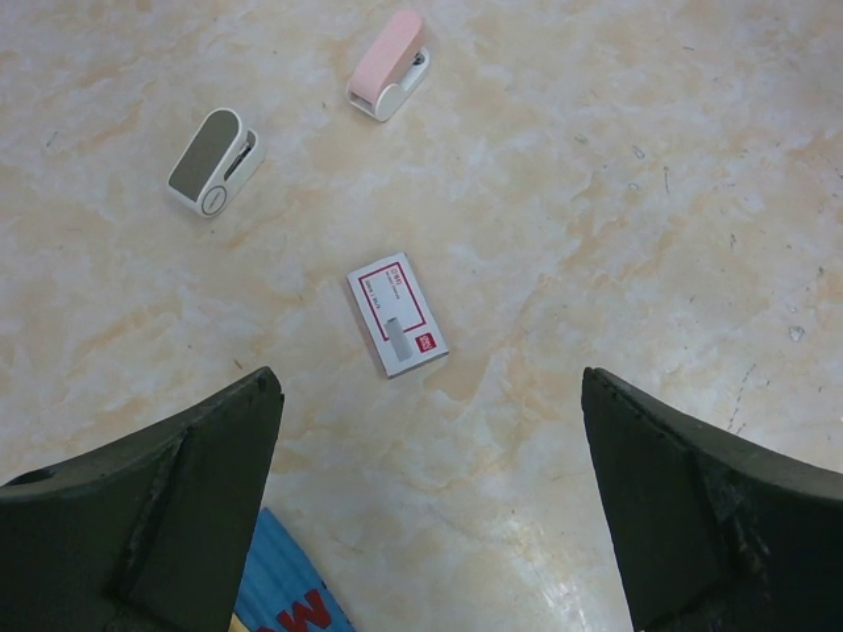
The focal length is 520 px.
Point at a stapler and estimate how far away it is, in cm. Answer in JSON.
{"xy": [393, 66], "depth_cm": 32.3}
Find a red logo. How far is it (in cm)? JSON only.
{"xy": [426, 341], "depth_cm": 29.9}
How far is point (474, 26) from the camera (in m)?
0.37
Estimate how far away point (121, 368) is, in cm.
31.8
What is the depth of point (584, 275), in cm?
31.7
